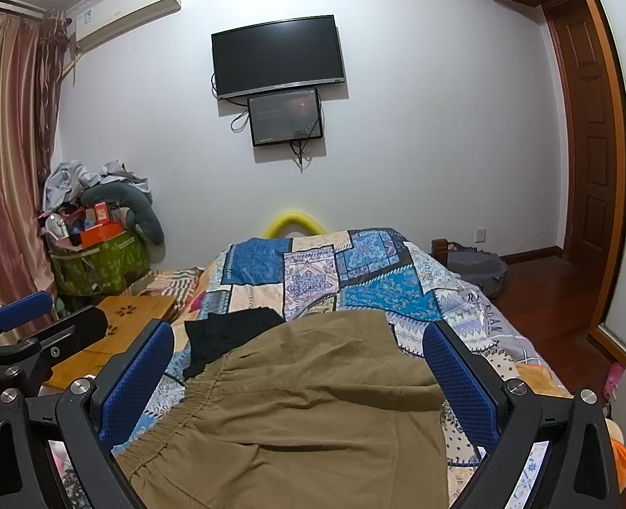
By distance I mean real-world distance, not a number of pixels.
**Question:** How far off is the spot at <391, 435> from the spot at <278, 181>?
**Answer:** approximately 1.59 m

**Question:** What's the straight distance from the spot at <518, 222> over to the spot at <540, 278>?
**Answer:** approximately 0.45 m

**Question:** Quick one: depth of the spot at <391, 435>?
**Answer:** approximately 0.30 m

**Question:** Could you tell me how far apart the spot at <463, 133> and the spot at <289, 12> really are?
**Answer:** approximately 1.33 m

**Question:** Camera distance of the spot at <289, 12>?
**Answer:** approximately 1.36 m

**Question:** What's the z-distance of the spot at <278, 181> from the camera?
**Answer:** approximately 1.72 m

**Question:** Are the camera and the spot at <351, 205> less than 3 m apart?
**Answer:** yep

